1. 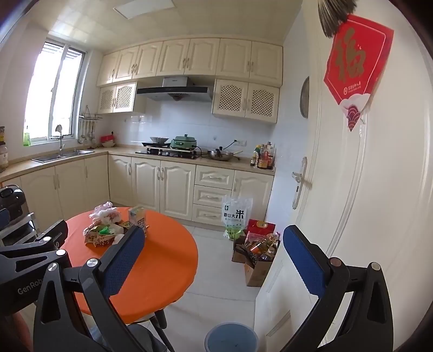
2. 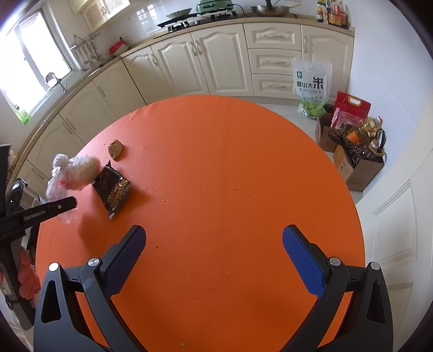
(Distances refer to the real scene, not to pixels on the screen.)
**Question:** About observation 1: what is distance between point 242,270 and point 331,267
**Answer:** 153cm

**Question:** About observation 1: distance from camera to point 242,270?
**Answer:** 135cm

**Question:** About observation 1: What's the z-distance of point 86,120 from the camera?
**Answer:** 200cm

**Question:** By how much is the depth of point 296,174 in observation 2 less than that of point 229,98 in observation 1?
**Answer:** 172cm

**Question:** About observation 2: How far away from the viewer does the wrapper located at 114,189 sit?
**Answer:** 20cm

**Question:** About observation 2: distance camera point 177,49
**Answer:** 115cm

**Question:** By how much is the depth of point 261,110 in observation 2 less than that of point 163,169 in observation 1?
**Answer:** 169cm

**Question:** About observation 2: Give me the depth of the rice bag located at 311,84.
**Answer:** 96cm

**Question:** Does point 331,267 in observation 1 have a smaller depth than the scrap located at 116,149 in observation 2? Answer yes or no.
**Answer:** yes

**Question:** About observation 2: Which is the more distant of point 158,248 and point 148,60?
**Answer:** point 148,60

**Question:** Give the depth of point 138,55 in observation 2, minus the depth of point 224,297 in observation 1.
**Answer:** 22cm

